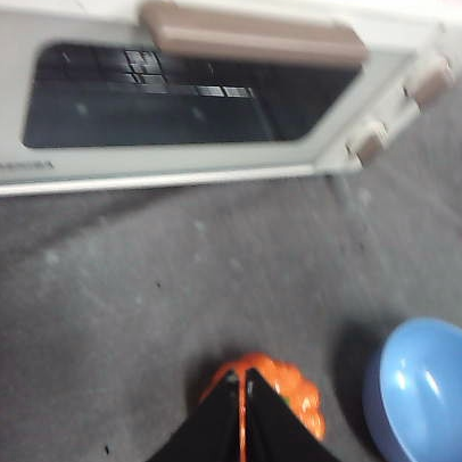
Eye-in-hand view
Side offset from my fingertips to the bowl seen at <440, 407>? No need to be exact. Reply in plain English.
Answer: To line the gripper up with the bowl seen at <440, 407>, it needs to move 17 centimeters to the right.
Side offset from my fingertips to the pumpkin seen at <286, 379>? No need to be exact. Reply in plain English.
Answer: To line the gripper up with the pumpkin seen at <286, 379>, it needs to move 3 centimeters to the right.
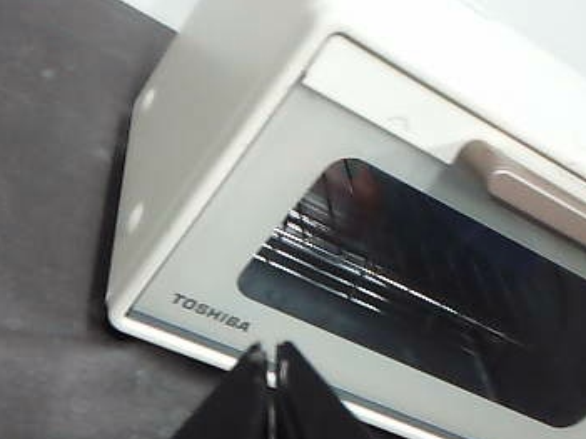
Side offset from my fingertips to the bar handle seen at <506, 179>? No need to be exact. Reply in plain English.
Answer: To line the gripper up with the bar handle seen at <506, 179>, it needs to move 9 centimeters to the right.
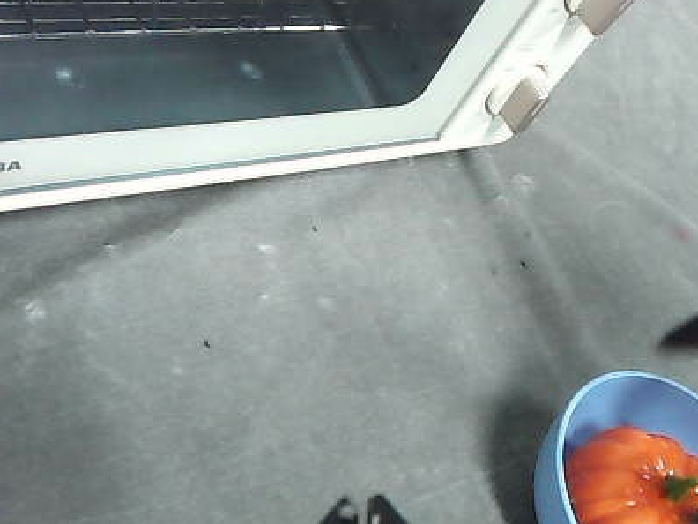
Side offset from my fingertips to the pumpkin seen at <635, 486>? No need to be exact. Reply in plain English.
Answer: To line the gripper up with the pumpkin seen at <635, 486>, it needs to move 13 centimeters to the right.
